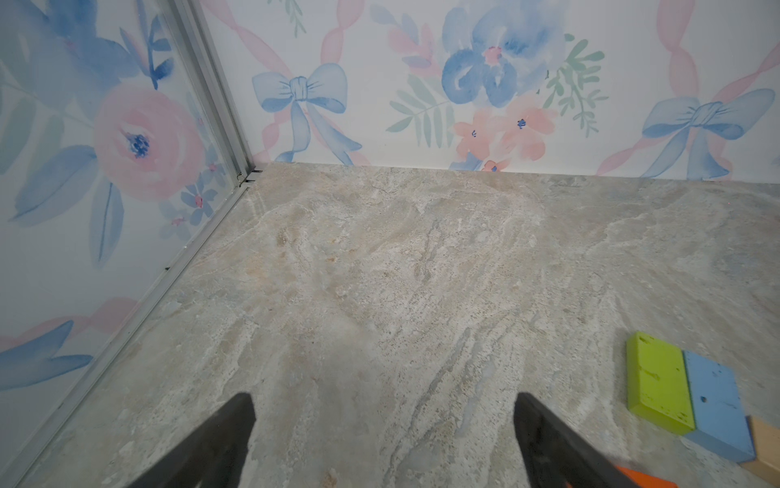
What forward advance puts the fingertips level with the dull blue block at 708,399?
2.4 in
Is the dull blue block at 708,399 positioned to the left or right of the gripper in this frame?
Right
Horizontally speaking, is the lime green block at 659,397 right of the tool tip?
Yes
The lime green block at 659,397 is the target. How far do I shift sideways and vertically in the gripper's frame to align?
Right 7.5 in and down 3.3 in
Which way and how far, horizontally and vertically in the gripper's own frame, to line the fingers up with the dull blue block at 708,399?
Right 8.8 in and down 3.3 in
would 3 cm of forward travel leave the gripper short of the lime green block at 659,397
Yes
